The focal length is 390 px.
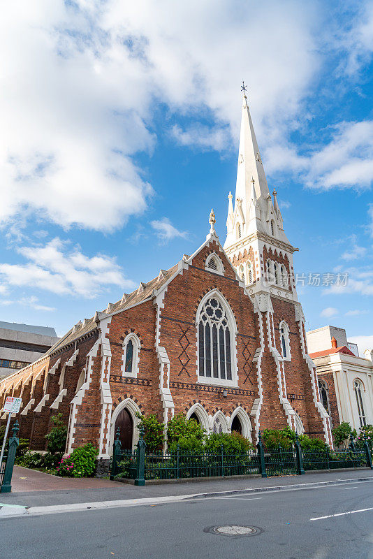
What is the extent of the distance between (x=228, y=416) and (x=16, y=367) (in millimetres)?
43531

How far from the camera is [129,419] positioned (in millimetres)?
19734

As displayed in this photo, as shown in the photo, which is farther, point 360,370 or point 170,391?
point 360,370

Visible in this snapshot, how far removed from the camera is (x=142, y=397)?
65.9 feet

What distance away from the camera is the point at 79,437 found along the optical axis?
1775 cm

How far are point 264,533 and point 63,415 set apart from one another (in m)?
18.6

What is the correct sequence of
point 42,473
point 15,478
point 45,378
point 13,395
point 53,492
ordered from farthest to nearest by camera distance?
point 13,395
point 45,378
point 42,473
point 15,478
point 53,492

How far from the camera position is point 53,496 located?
36.2 ft

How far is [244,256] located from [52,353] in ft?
56.2

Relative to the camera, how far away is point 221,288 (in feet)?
85.0

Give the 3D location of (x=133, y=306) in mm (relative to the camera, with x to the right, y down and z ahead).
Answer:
(-2880, 1468, 21156)

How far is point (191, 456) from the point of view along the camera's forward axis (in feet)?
52.6

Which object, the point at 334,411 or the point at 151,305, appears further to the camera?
the point at 334,411

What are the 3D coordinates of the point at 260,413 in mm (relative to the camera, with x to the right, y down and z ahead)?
(4647, 8356, 24203)

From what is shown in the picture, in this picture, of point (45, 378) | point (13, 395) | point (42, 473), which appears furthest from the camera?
point (13, 395)

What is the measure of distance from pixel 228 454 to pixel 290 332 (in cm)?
1354

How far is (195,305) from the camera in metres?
24.0

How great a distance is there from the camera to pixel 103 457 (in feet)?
56.7

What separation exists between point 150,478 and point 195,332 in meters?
9.98

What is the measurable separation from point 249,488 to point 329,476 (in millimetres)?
7613

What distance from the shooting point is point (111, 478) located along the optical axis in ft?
52.2

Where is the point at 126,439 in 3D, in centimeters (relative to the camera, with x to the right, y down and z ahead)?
(-298, 797, 1934)

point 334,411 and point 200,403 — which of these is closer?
point 200,403
